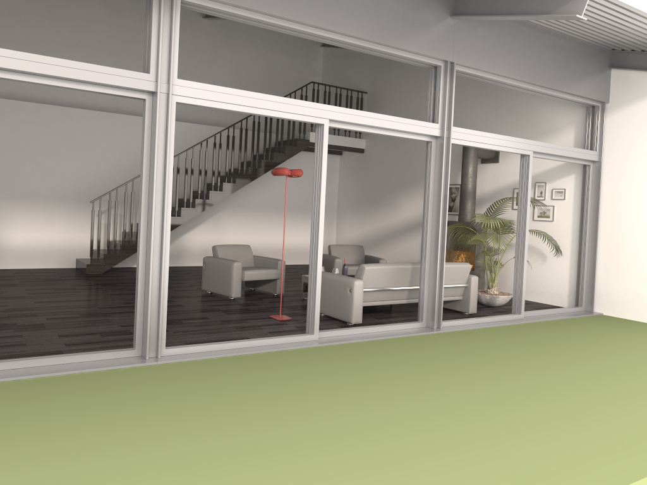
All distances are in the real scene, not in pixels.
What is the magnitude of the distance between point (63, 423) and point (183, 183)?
874 centimetres

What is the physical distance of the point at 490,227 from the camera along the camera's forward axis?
26.7 ft

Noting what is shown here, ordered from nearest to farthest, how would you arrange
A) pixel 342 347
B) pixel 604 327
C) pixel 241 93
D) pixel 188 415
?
pixel 188 415
pixel 241 93
pixel 342 347
pixel 604 327

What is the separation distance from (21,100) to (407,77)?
7.72m

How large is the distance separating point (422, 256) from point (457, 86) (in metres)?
5.25

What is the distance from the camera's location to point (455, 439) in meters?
3.31

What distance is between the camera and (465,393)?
4.19 m

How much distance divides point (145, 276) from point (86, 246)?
264 inches

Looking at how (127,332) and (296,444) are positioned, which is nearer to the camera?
(296,444)

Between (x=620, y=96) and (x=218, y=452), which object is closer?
(x=218, y=452)

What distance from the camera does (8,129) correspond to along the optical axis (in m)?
9.89

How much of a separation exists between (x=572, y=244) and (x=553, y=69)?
108 inches

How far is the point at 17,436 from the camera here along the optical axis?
3066 mm

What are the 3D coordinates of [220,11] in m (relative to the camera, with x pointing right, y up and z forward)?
(-0.91, 1.84, 4.91)

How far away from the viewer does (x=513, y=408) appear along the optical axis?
3.91 metres

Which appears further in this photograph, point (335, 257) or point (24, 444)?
point (335, 257)

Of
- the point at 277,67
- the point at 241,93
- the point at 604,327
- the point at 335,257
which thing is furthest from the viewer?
the point at 277,67

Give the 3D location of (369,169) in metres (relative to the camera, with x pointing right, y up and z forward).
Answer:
(1.06, 1.17, 12.79)

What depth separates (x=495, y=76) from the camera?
22.4 ft

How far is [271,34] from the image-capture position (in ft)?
45.1

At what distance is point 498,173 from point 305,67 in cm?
653

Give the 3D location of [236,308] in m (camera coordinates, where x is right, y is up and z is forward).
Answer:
(-1.12, -1.13, 7.20)

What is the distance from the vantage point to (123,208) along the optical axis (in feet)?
36.2
